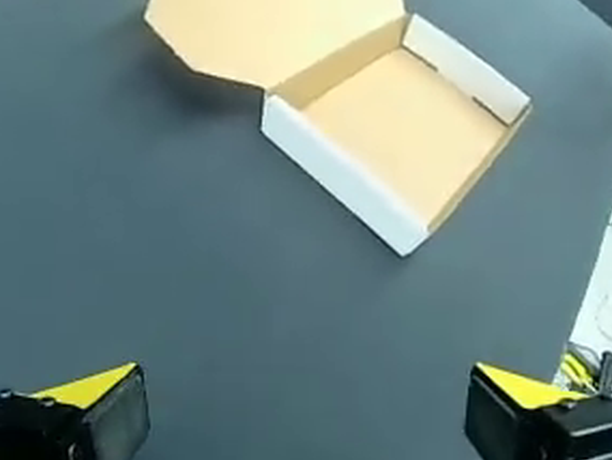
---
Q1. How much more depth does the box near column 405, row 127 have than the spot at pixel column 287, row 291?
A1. 8.6 centimeters

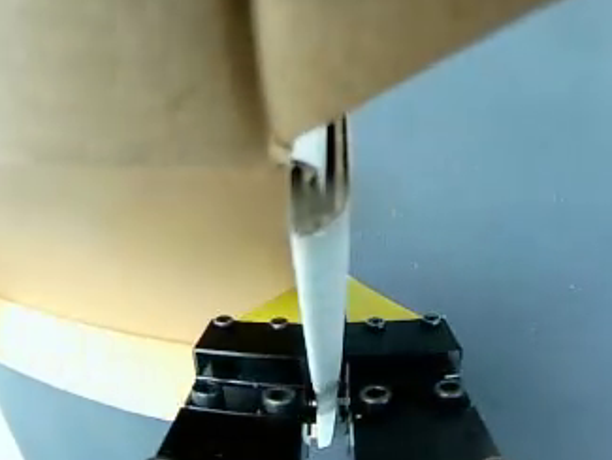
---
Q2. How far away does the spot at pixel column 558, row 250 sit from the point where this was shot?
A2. 16.1 centimeters

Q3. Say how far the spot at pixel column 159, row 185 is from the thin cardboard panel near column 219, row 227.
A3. 2.0 centimeters

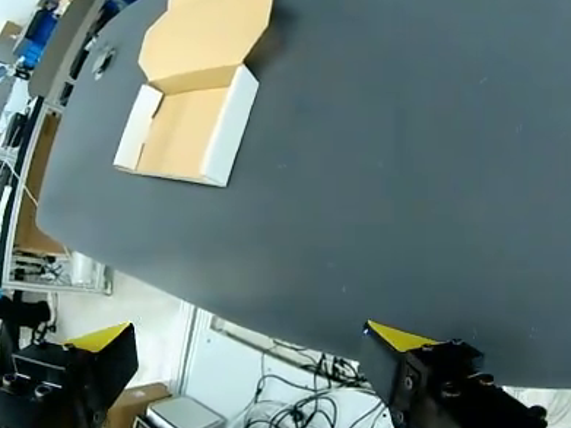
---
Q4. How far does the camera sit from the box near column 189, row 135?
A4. 39.6 centimeters

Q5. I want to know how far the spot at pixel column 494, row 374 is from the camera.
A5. 18.8 centimeters

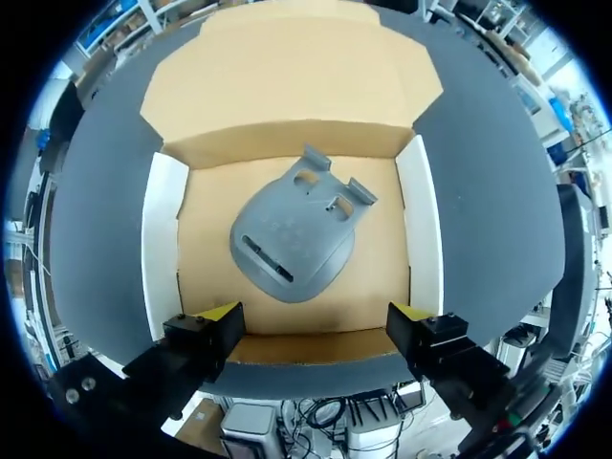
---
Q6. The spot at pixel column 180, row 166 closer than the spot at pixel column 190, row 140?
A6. No

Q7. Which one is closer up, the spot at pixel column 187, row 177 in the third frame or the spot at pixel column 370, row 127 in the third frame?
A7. The spot at pixel column 370, row 127 in the third frame

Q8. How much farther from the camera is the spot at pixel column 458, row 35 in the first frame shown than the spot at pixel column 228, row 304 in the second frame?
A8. 33.0 centimeters

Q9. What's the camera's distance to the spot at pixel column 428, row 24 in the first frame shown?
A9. 39.4 centimeters

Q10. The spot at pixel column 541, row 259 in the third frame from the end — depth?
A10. 16.4 centimeters

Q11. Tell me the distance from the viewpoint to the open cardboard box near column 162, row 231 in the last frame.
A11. 12.6 centimeters

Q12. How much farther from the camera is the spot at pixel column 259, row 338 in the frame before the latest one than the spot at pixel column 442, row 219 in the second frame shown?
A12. 85.3 centimeters

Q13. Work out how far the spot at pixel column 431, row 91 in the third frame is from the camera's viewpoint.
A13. 26.2 centimeters

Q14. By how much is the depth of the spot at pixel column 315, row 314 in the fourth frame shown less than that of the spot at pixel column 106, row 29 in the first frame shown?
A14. 22.2 centimeters

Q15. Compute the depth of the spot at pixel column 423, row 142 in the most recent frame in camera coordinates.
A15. 16.2 centimeters

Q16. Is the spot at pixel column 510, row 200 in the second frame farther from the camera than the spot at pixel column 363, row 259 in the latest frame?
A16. Yes

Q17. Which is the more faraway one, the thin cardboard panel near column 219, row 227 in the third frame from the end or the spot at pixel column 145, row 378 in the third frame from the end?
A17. The spot at pixel column 145, row 378 in the third frame from the end

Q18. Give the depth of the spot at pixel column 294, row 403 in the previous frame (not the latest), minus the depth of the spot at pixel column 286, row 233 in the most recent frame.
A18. 73.9 centimeters

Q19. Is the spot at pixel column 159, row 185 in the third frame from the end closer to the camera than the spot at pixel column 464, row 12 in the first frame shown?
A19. Yes

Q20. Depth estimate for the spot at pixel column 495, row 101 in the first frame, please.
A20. 39.4 centimeters

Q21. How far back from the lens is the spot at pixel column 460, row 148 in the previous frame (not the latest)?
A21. 24.0 centimeters

